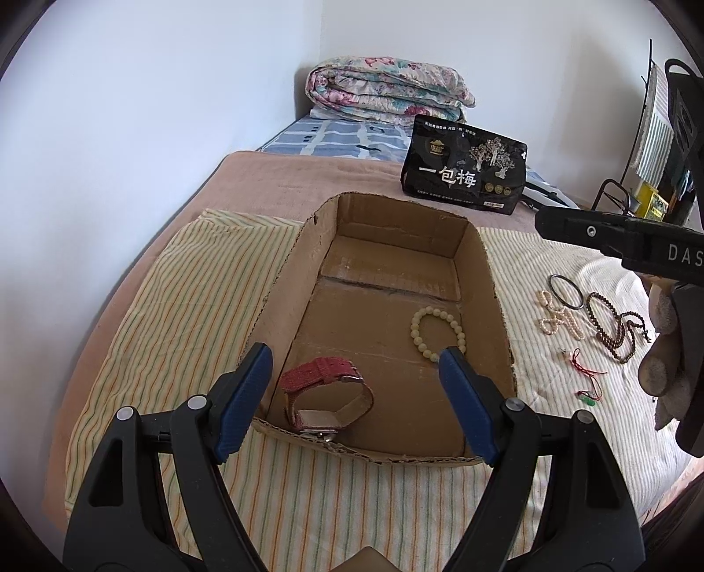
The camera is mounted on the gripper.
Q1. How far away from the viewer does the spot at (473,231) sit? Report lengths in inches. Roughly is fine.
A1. Roughly 11 in.

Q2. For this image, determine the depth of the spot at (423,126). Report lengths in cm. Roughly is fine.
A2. 41 cm or so.

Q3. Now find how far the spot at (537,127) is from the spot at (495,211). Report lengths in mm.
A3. Roughly 1587 mm in a straight line.

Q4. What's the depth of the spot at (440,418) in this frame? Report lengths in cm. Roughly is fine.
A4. The depth is 19 cm.

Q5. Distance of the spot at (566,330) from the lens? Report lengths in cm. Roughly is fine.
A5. About 26 cm.

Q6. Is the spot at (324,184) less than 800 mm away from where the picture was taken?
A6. yes

